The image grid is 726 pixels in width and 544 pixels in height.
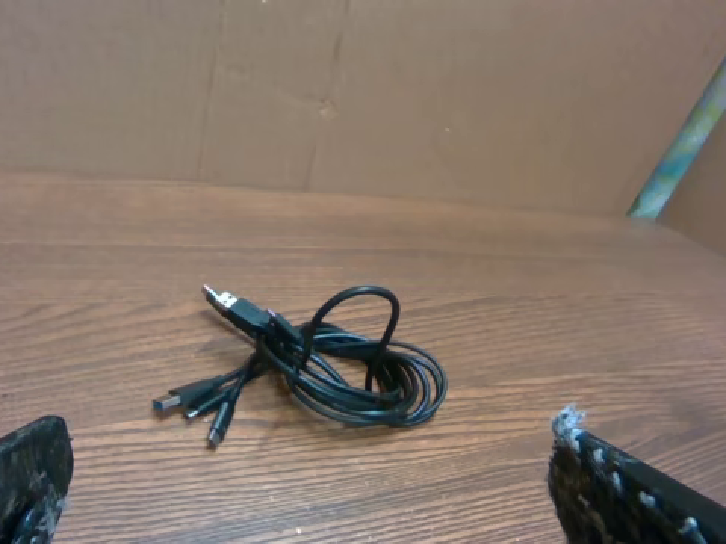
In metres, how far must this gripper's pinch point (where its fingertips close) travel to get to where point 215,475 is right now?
0.203

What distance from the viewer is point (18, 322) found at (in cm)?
31.6

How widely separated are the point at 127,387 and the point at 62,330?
0.073 m

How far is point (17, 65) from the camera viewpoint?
1.483 feet

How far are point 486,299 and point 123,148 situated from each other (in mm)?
437

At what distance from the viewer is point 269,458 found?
287 millimetres

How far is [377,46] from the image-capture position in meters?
0.604

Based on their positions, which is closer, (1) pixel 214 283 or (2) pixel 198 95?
(1) pixel 214 283

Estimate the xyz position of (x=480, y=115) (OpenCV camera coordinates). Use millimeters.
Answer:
(167, -226, 726)

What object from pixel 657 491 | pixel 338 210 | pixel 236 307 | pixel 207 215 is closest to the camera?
pixel 657 491

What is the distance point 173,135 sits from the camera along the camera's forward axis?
55.3cm

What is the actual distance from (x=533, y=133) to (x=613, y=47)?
0.532 ft

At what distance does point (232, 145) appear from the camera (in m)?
0.591

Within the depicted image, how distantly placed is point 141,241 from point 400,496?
1.053 feet

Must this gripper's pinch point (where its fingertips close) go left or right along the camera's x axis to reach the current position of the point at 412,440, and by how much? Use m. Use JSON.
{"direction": "right", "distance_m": 0.042}

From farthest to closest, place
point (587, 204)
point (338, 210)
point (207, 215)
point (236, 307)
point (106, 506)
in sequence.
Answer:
point (587, 204)
point (338, 210)
point (207, 215)
point (236, 307)
point (106, 506)

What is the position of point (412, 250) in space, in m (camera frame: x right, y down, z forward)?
(0.057, -0.026, 0.593)

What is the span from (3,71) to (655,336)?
737 mm

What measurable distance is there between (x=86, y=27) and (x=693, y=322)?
759mm

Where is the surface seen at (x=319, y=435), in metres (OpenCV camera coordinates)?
(-0.028, 0.105, 0.313)

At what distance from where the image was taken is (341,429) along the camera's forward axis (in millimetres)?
322

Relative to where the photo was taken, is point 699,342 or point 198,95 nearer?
point 198,95

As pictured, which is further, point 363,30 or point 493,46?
point 493,46

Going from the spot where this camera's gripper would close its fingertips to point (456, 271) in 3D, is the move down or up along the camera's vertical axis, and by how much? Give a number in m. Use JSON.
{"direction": "up", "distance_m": 0.035}

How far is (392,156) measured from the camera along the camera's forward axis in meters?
0.699

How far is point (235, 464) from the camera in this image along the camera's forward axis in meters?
0.276

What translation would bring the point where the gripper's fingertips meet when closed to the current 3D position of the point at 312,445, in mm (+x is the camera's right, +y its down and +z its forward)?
(-22, 74, 210)
